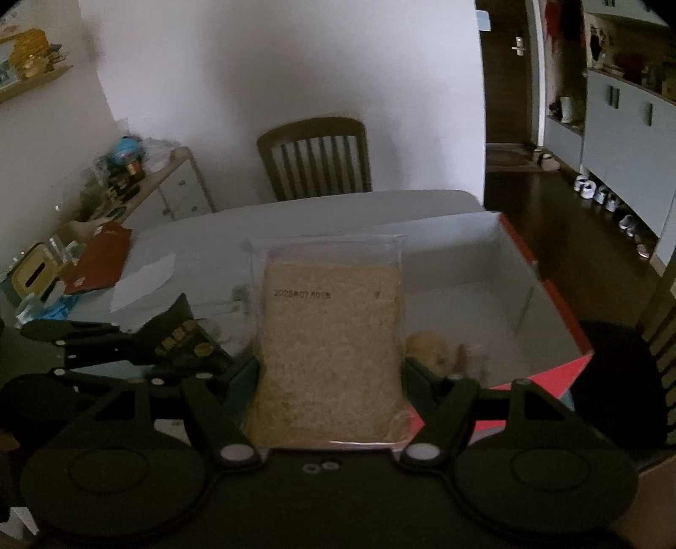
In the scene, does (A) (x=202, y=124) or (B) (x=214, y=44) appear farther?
(A) (x=202, y=124)

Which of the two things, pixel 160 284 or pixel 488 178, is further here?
pixel 488 178

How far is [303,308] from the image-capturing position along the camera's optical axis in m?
0.14

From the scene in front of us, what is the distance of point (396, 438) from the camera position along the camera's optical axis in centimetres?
11.5

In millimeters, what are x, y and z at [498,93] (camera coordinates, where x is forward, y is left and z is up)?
(2074, -1465, 1713)

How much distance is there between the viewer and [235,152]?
1.22 metres

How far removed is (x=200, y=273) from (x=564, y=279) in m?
1.57

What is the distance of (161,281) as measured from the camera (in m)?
0.55

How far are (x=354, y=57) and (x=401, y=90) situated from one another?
0.22 metres

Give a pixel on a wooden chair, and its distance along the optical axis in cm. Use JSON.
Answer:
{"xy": [314, 158], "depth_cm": 120.8}

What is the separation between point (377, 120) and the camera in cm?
109.6

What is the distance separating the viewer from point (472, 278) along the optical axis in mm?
382

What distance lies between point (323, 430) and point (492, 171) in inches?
98.92

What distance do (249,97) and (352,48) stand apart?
0.44 meters

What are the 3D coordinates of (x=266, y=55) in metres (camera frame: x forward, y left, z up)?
(0.923, 0.240, 0.872)

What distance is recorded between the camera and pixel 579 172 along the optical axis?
1.75m

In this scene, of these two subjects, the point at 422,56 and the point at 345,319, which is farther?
the point at 422,56

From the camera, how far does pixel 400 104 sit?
103.9cm
